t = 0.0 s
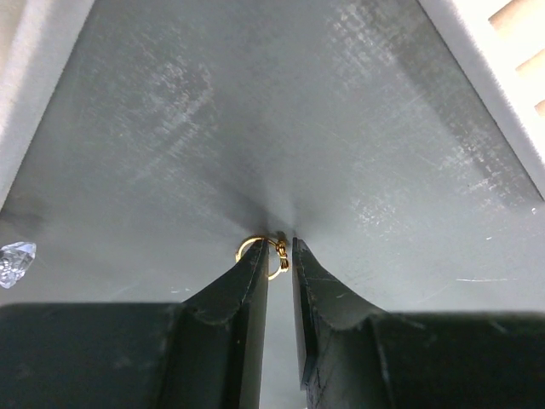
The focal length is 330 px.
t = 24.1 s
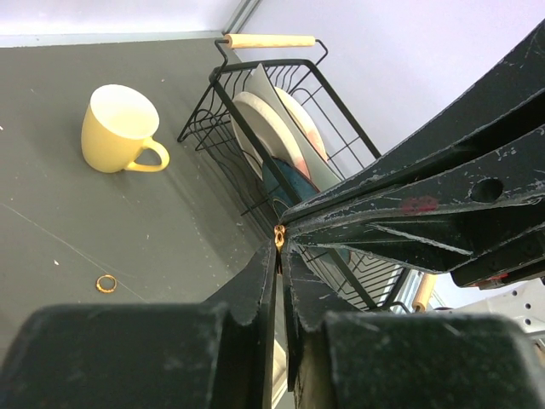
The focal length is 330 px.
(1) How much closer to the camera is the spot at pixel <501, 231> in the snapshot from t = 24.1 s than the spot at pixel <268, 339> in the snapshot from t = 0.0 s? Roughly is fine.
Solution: 4 inches
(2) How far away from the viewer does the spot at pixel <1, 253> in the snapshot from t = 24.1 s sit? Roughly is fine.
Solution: 14 inches
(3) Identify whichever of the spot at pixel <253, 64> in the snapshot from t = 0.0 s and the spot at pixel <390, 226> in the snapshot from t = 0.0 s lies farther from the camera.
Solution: the spot at pixel <390, 226> in the snapshot from t = 0.0 s
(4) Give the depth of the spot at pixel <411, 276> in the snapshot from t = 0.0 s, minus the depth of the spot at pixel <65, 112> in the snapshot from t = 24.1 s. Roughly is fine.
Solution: -12 inches
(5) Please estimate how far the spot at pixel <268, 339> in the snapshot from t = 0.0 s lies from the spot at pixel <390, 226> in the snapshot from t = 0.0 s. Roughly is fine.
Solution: 5 inches
